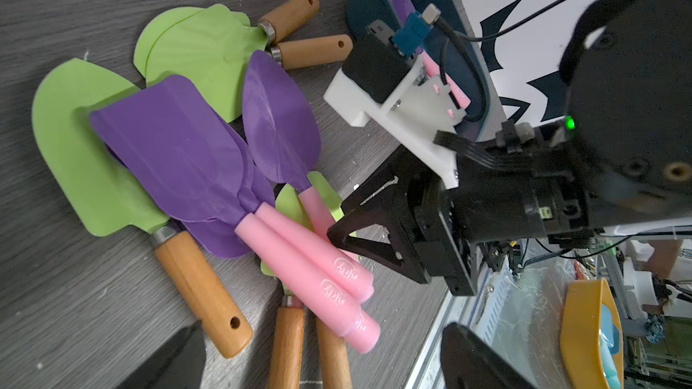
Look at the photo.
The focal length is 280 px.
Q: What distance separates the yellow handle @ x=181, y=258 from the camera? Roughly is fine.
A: 7 inches or so.
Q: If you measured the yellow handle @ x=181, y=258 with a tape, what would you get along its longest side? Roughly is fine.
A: 3 inches, roughly.
